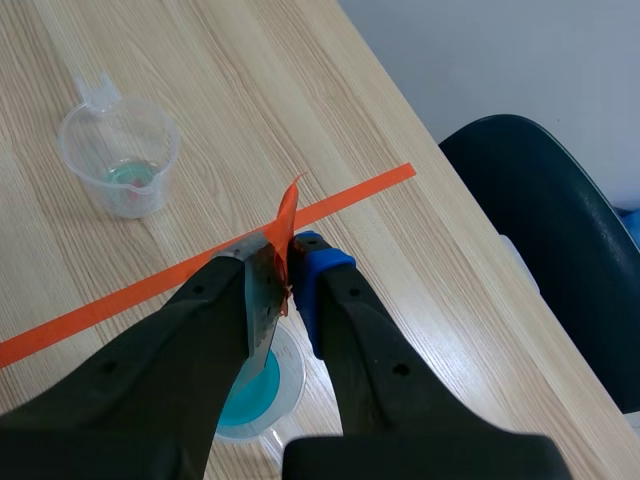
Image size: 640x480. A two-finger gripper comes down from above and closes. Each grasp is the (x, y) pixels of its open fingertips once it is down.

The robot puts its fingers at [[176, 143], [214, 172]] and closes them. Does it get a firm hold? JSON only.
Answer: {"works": false, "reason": "finger_hits_object"}

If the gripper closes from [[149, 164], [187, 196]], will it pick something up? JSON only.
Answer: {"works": true}

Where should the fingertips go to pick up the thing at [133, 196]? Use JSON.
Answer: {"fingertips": [[50, 167], [89, 161]]}

